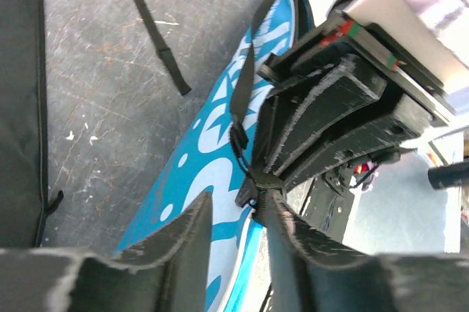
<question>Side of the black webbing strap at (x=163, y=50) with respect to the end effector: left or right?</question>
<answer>Left, as far as I can tell.</answer>
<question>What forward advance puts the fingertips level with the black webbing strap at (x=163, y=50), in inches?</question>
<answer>13.0 inches.</answer>
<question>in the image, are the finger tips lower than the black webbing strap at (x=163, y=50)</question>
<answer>Yes.</answer>
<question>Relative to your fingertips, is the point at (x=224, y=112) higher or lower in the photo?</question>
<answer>In the photo, the point at (x=224, y=112) appears higher than the fingertips.</answer>
